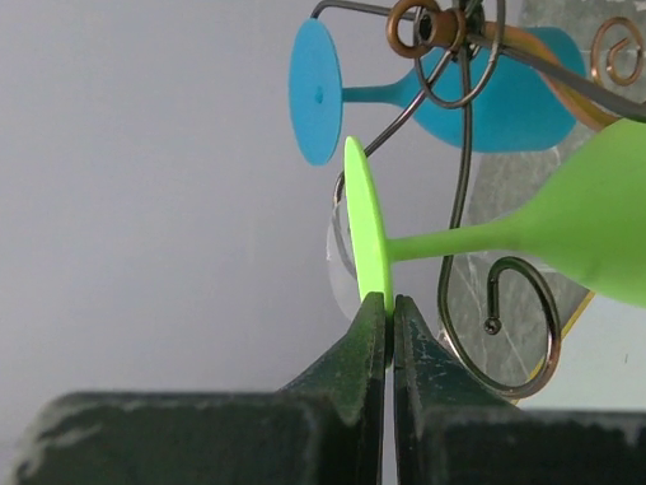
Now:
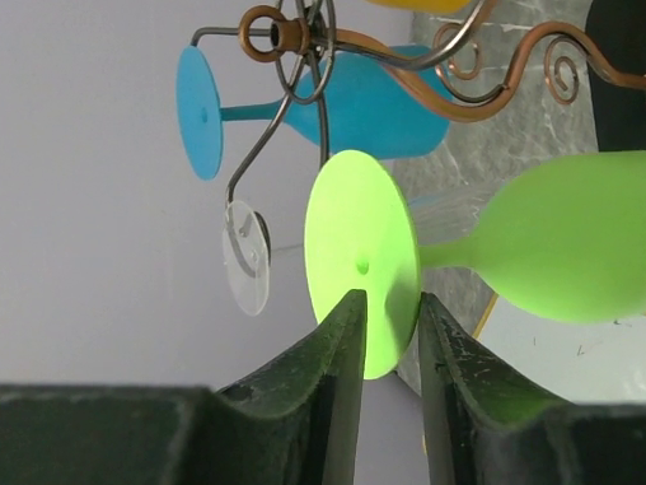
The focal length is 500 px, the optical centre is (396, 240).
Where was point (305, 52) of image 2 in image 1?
[456, 49]
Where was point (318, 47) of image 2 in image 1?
[472, 45]
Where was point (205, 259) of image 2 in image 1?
[287, 222]
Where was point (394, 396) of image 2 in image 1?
hidden
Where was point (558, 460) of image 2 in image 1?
on the gripper
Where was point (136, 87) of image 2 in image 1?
[238, 44]
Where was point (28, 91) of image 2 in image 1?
[136, 42]
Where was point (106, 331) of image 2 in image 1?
[188, 283]
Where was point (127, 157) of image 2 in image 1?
[223, 115]
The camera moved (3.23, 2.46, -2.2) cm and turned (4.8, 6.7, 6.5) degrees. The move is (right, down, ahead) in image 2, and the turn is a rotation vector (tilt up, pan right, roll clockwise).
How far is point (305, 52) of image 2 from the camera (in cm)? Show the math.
Match in image 1: (456, 49)
Lens distortion: small
Without the rotation = (456, 49) rotated by (-4.8, -6.7, -6.5) degrees = (378, 94)
Parallax in x = 378 − 305 = 73 px
Pixels from centre = 378 − 396 = -18 px
Depth = (focal length × move right − pixels from centre × move ahead) ÷ parallax = (500 × 3.23 − (-18) × (-2.2)) ÷ 73 = (1615 − 39.6) ÷ 73 = 1575.4 ÷ 73 = 21.6 cm
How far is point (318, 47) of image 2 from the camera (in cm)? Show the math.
Match in image 1: (472, 45)
Lens distortion: small
Without the rotation = (472, 45) rotated by (-4.8, -6.7, -6.5) degrees = (392, 89)
Parallax in x = 392 − 318 = 74 px
Pixels from centre = 392 − 396 = -4 px
Depth = (focal length × move right − pixels from centre × move ahead) ÷ parallax = (500 × 3.23 − (-4) × (-2.2)) ÷ 74 = (1615 − 8.8) ÷ 74 = 1606.2 ÷ 74 = 21.7 cm
